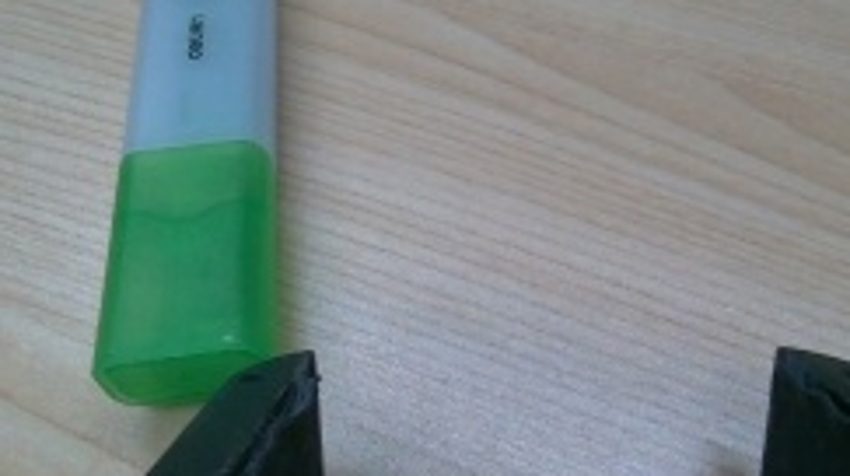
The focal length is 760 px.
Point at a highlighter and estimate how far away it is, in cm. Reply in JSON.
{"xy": [187, 313], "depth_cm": 10.5}
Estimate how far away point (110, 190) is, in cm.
13.7
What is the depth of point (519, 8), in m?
0.164
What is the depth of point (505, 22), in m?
0.162
